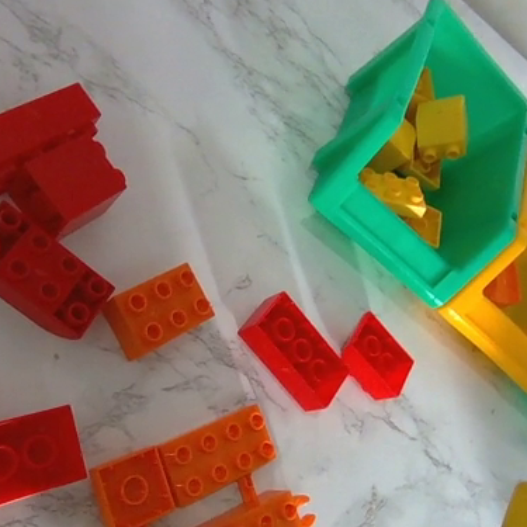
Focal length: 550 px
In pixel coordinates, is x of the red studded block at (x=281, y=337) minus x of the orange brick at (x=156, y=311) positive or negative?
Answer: positive
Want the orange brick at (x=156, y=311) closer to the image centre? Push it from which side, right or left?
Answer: left
